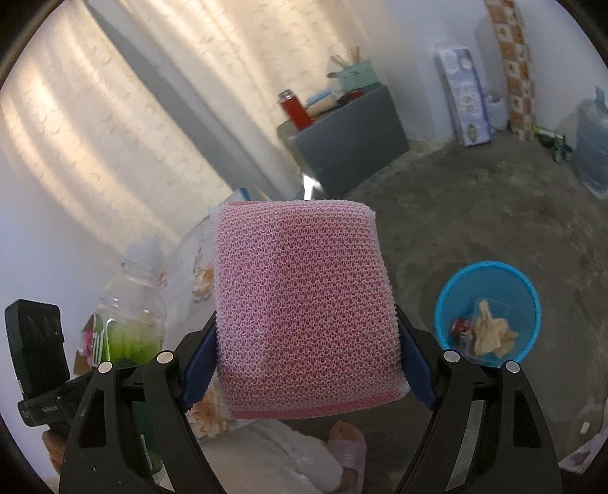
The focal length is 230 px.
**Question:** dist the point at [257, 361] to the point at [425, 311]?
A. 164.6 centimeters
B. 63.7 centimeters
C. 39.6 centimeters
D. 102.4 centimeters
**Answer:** B. 63.7 centimeters

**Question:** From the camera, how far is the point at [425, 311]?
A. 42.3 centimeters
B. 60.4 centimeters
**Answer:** B. 60.4 centimeters

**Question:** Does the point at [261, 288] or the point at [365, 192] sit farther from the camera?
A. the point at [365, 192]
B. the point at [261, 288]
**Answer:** A. the point at [365, 192]

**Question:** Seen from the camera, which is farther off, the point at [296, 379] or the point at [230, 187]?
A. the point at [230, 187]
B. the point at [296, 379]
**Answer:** A. the point at [230, 187]

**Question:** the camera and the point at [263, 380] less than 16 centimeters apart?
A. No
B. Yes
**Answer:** B. Yes

